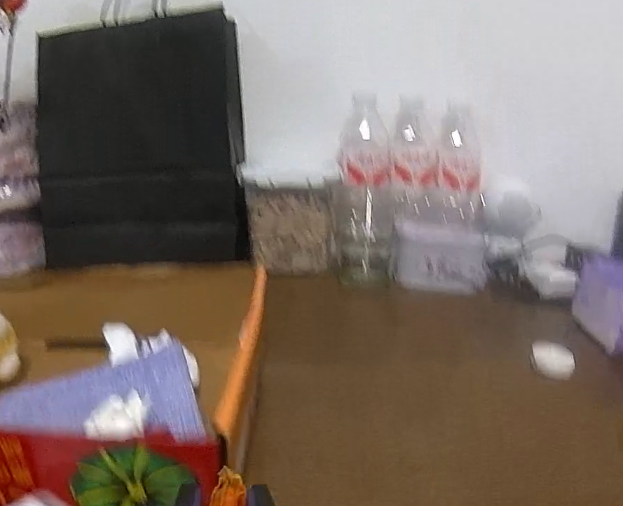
| camera-to-spot at pixel column 22, row 418 distance | 0.289 m |
| the spot at pixel column 531, row 1 distance to camera | 0.643 m |
| the spot at pixel column 395, row 334 range from camera | 0.470 m |
| the spot at pixel column 586, row 319-the spot at pixel column 352, row 441 closer to camera | the spot at pixel column 352, row 441 |
| the spot at pixel column 485, row 458 depth from viewpoint | 0.291 m |
| the spot at pixel column 410, row 374 depth estimate | 0.394 m |
| spatial distance the spot at pixel column 586, row 319 to the spot at pixel column 410, row 374 | 0.247 m |
| the spot at pixel column 485, row 458–the spot at pixel column 22, row 418 distance | 0.299 m |
